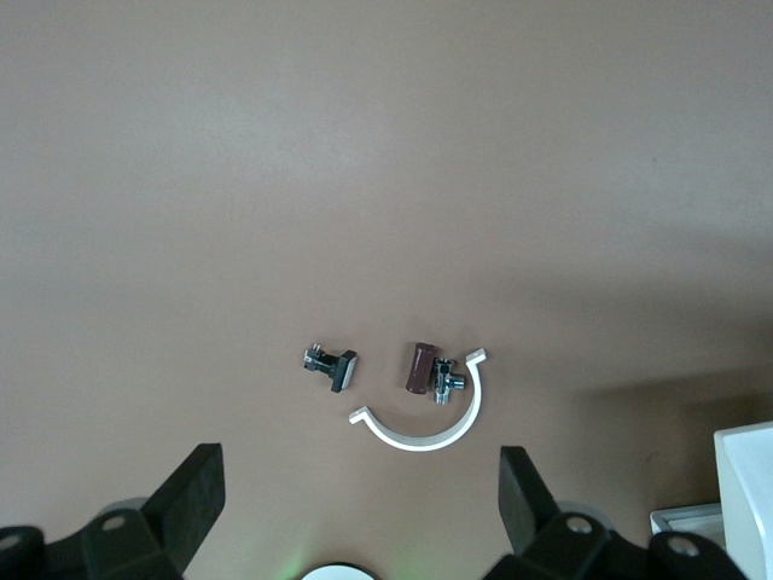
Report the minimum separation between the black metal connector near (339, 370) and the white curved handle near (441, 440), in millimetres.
39
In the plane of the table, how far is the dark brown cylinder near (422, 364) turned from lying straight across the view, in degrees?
75
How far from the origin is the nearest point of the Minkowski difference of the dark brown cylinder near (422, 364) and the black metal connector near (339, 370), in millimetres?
70
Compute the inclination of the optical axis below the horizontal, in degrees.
79
